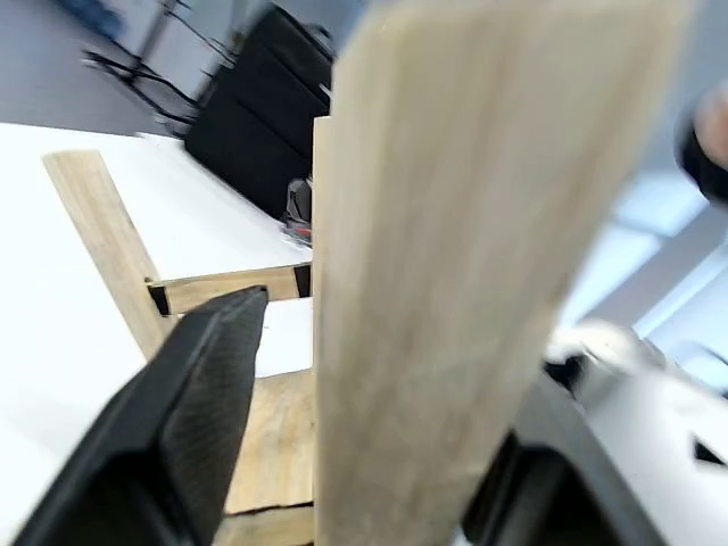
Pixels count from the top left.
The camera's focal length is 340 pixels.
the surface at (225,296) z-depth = 3.4 in
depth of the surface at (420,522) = 2.5 in
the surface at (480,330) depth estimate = 1.9 in
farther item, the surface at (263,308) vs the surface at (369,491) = the surface at (263,308)
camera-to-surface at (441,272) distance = 1.8 in
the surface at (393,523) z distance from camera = 2.5 in
